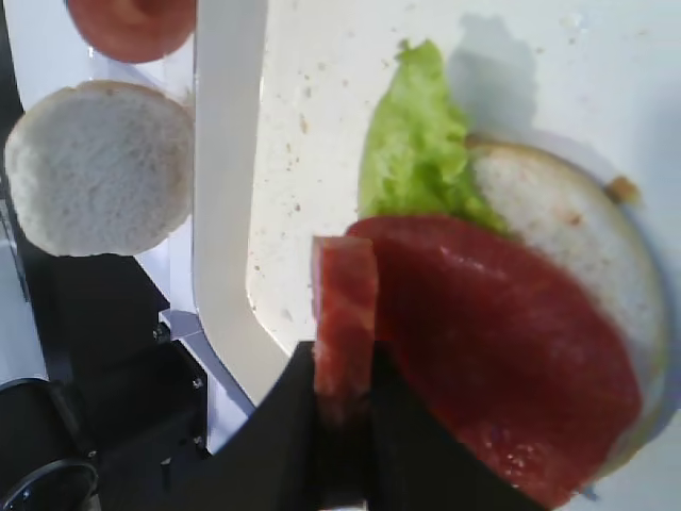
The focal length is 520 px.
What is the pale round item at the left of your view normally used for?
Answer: holding sandwich fillings
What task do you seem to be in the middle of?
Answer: Putting together a sandwich or burger on a white tray.
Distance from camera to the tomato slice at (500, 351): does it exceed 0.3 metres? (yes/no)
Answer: No
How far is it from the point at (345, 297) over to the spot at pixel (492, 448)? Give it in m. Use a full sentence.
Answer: Taking depth into account, the point at (345, 297) and the spot at pixel (492, 448) are 0.062 metres apart.
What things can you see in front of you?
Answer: bun halves, lettuce, red slices, white tray
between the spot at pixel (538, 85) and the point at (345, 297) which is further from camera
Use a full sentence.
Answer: Of the spot at pixel (538, 85) and the point at (345, 297), the one farther from the camera is the spot at pixel (538, 85).
